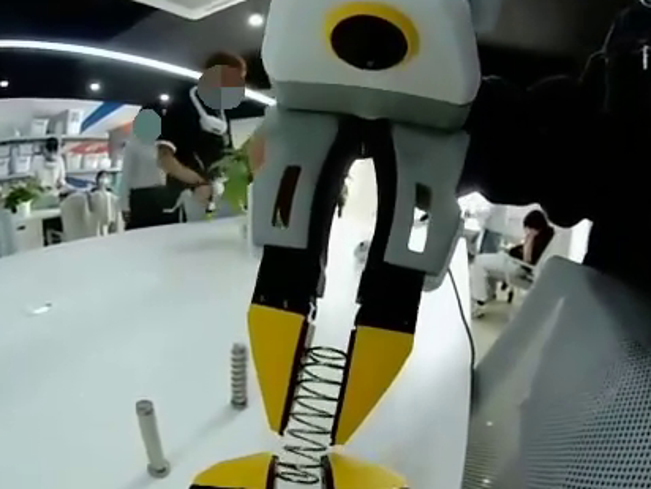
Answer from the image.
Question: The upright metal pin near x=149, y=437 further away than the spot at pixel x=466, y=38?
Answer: yep

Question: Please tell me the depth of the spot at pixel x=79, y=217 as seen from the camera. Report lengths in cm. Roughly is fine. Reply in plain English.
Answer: That's 231 cm.

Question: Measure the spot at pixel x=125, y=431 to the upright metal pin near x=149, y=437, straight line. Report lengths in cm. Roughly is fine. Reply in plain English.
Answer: roughly 7 cm

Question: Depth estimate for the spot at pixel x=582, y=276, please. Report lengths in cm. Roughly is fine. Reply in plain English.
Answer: About 25 cm.

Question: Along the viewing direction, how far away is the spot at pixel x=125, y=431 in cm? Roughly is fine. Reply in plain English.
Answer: I'd estimate 20 cm.

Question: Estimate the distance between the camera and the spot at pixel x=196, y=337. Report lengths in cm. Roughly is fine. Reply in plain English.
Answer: It's roughly 37 cm from the lens.

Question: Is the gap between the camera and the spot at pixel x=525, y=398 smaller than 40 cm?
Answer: yep

